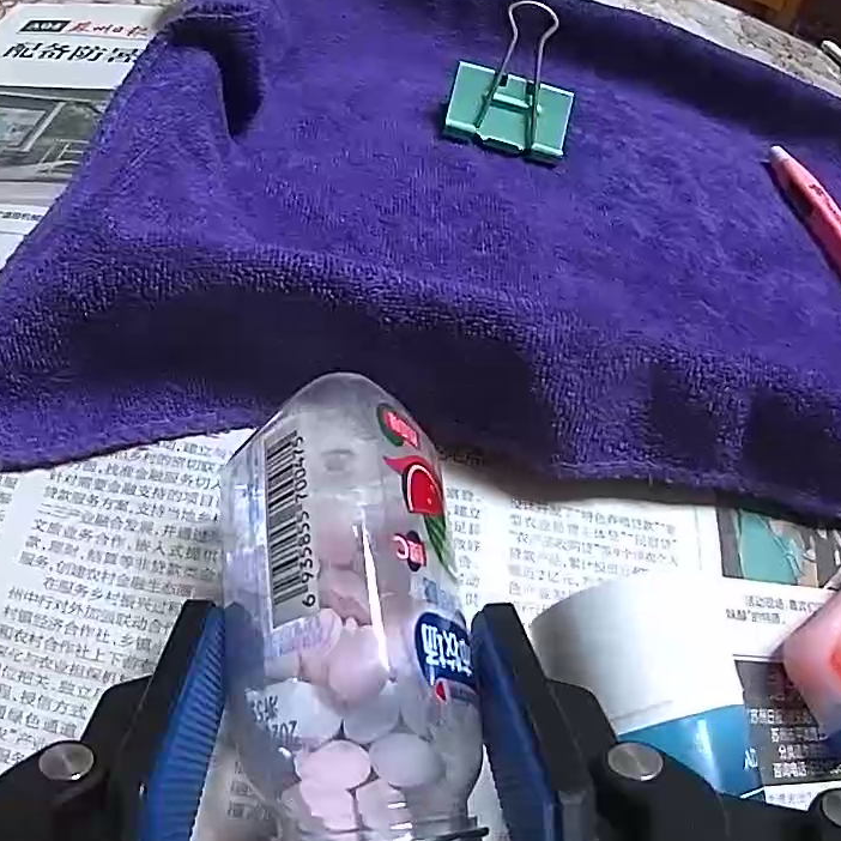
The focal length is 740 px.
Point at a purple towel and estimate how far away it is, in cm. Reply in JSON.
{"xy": [270, 216], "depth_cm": 19.2}
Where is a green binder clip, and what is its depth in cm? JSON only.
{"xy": [509, 113], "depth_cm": 22.4}
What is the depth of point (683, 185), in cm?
23.9
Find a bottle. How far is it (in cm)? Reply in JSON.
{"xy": [349, 653], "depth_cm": 8.8}
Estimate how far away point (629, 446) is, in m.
0.150
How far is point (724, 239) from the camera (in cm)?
22.4
